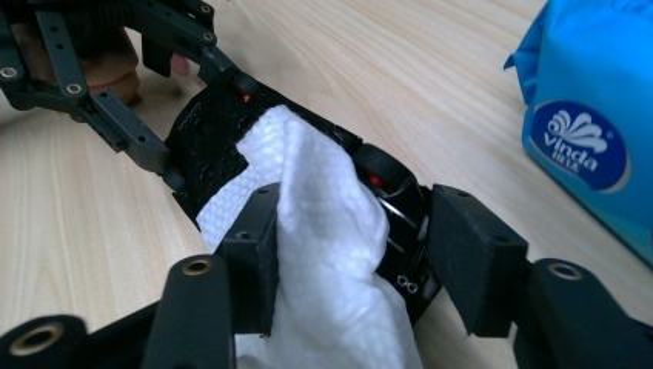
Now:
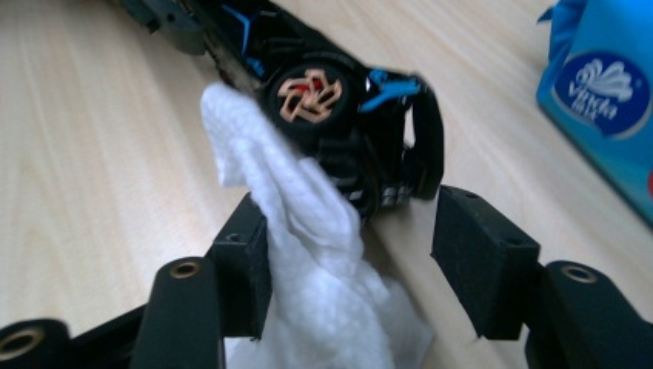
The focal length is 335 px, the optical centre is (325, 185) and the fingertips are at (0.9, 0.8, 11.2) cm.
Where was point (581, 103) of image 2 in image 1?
[560, 155]
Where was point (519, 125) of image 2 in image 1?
[506, 177]
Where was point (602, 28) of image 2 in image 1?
[560, 74]
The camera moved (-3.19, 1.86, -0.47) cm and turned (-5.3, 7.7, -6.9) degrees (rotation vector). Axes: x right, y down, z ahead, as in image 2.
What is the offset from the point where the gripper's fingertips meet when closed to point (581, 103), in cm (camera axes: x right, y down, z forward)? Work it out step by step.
Match in image 1: (560, 155)
Lens distortion: small
Without the rotation = (560, 155) rotated by (5.3, -7.7, 6.9) degrees = (503, 151)
Parallax in x = 503 - 581 = -78 px
Pixels from centre = 503 - 325 = 178 px
Depth = (focal length * move right - pixels from centre * move ahead) / parallax = (335 * (-3.19) - 178 * (-0.47)) / (-78) = (-1068.65 - (-83.66)) / (-78) = -984.99 / (-78) = 12.6 cm
Right of the camera = (x - centre x) * depth / focal length = (581 - 325) * 12.6 / 335 = 9.6 cm
Down from the camera = (y - centre y) * depth / focal length = (103 - 185) * 12.6 / 335 = -3.1 cm
From the fingertips = (right, down, depth) - fingertips = (9.6, -3.1, 12.6) - (0.9, 0.8, 11.2) = (8.7, -3.9, 1.4) cm
Between the fingers? no
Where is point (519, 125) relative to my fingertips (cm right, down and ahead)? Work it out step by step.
Match in image 1: (506, 177)
Lens distortion: small
Without the rotation = (506, 177) rotated by (5.3, -7.7, 6.9) degrees = (454, 165)
Parallax in x = 454 - 519 = -65 px
Pixels from centre = 454 - 325 = 129 px
Depth = (focal length * move right - pixels from centre * move ahead) / parallax = (335 * (-3.19) - 129 * (-0.47)) / (-65) = (-1068.65 - (-60.63)) / (-65) = -1008.02 / (-65) = 15.5 cm
Right of the camera = (x - centre x) * depth / focal length = (519 - 325) * 15.5 / 335 = 9.0 cm
Down from the camera = (y - centre y) * depth / focal length = (125 - 185) * 15.5 / 335 = -2.8 cm
From the fingertips = (right, down, depth) - fingertips = (9.0, -2.8, 15.5) - (0.9, 0.8, 11.2) = (8.1, -3.6, 4.3) cm
Between the fingers? no
